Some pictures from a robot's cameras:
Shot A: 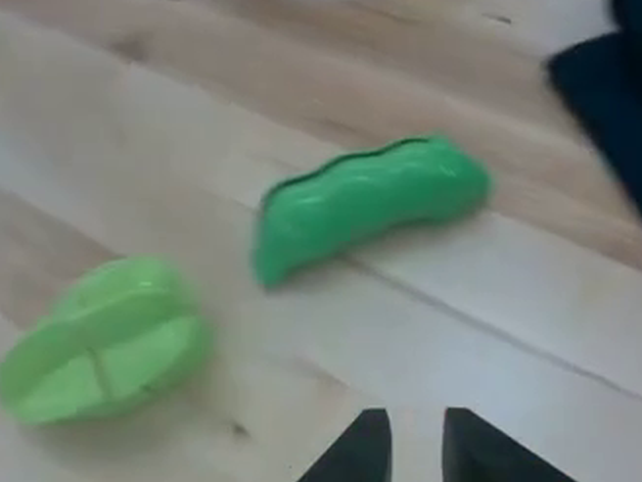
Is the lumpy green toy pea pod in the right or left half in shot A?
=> Right.
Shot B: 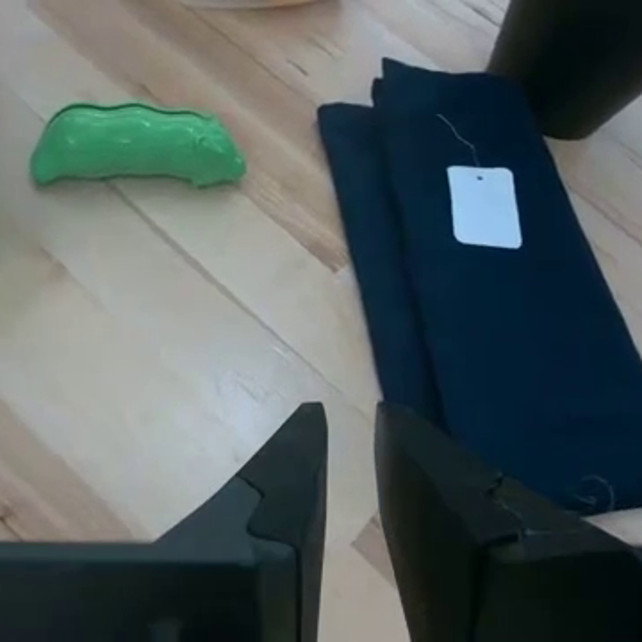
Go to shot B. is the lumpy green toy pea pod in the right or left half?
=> Left.
